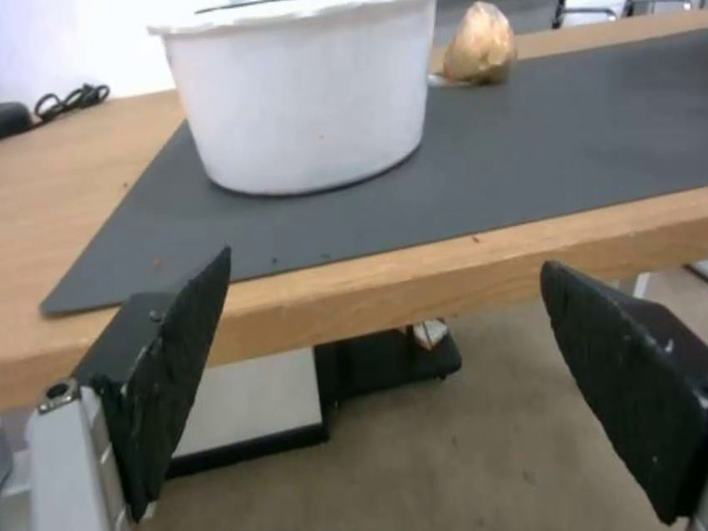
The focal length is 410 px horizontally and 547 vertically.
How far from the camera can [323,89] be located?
25.1 centimetres

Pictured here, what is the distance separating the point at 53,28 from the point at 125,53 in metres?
0.118

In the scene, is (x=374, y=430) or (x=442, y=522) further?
(x=374, y=430)

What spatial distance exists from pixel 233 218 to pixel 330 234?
7.4cm

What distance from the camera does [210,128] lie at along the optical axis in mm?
279

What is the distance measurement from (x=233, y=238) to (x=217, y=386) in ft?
2.937

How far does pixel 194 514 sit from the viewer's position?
3.347 ft

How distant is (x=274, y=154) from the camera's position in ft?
0.887

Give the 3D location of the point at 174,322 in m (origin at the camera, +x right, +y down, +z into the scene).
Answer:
(-0.042, 0.010, 0.095)

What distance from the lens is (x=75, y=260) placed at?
0.257m

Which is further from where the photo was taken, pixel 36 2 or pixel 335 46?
pixel 36 2

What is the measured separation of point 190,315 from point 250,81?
0.173 meters

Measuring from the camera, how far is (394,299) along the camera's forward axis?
0.208 m

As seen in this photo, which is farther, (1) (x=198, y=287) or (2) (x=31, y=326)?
(2) (x=31, y=326)

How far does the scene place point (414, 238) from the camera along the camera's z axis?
9.04 inches

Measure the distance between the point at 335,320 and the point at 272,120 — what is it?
112 millimetres

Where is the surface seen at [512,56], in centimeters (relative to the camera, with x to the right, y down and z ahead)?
(18.9, -18.7, 48.2)

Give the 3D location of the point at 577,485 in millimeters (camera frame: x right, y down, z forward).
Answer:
(542, 401, 966)

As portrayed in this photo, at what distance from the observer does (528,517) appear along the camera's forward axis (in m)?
0.920

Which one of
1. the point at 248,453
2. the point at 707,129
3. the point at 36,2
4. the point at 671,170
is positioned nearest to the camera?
the point at 671,170

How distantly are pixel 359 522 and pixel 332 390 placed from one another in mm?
311

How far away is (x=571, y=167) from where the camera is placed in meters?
0.277

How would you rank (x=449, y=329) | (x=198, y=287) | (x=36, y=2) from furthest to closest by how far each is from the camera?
1. (x=449, y=329)
2. (x=36, y=2)
3. (x=198, y=287)
